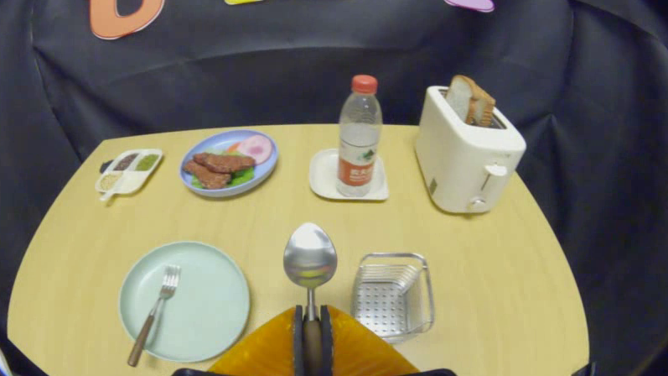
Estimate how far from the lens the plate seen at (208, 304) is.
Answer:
approximately 0.300m
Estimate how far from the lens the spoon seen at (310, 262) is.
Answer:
approximately 0.136m
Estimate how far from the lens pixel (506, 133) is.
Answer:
approximately 0.328m
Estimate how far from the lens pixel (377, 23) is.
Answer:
approximately 0.545m
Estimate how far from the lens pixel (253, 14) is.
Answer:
approximately 0.512m
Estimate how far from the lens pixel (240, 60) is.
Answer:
approximately 0.600m
